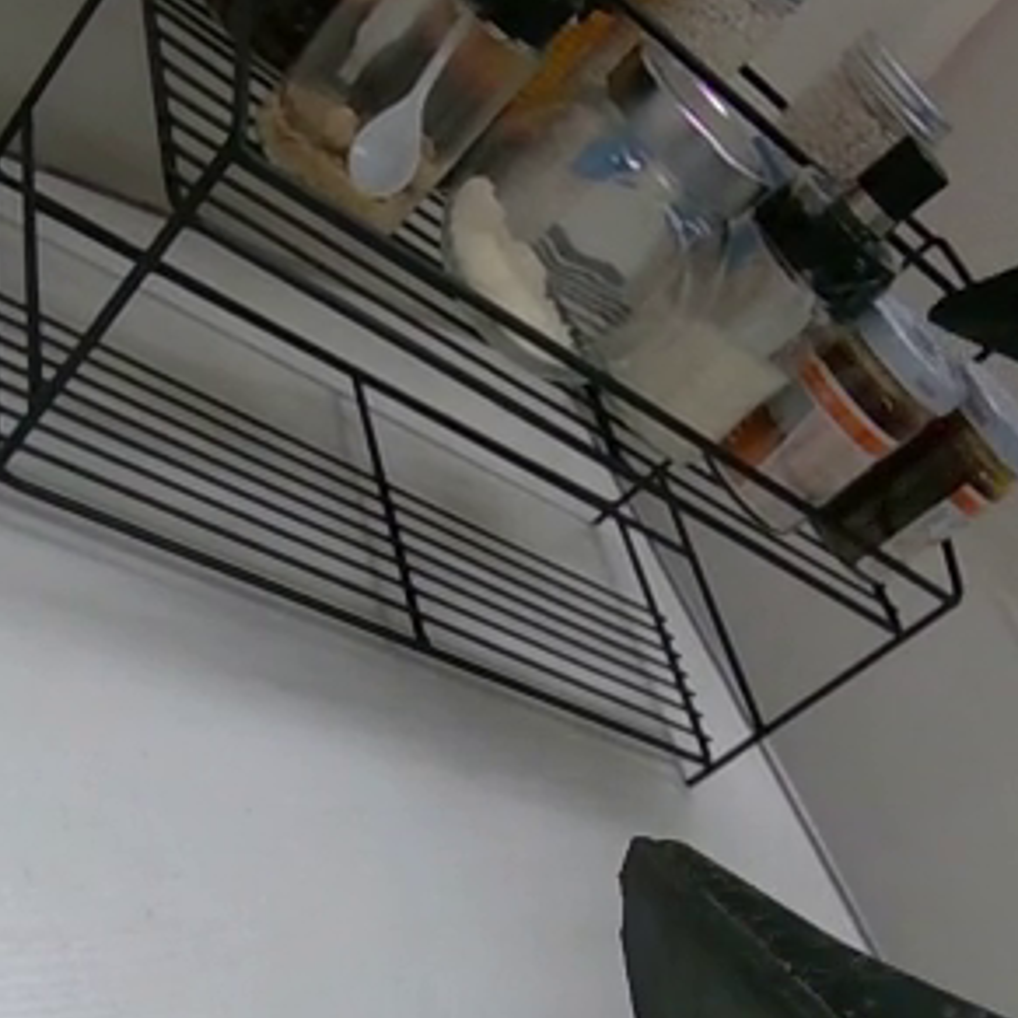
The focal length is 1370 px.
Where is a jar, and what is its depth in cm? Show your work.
Pixel: (876, 379)
Edges: (755, 466), (935, 333)
Size in the image = √((935 - 755)² + (466 - 333)²) = 224 px
Physical size ≈ 8.6 cm
Depth = focal length · physical size / size in the image = 1370 · 8.6 / 224 = 52.6 cm
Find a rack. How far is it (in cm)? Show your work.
Pixel: (327, 495)
Edges: (12, 119), (720, 765)
Size in the image = √((720 - 12)² + (765 - 119)²) = 958 px
Physical size ≈ 49.0 cm
Depth = focal length · physical size / size in the image = 1370 · 49.0 / 958 = 70.1 cm
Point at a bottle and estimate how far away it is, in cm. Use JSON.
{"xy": [442, 29], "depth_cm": 43.3}
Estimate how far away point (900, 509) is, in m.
0.584
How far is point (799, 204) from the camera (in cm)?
50.8
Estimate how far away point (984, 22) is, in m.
0.830
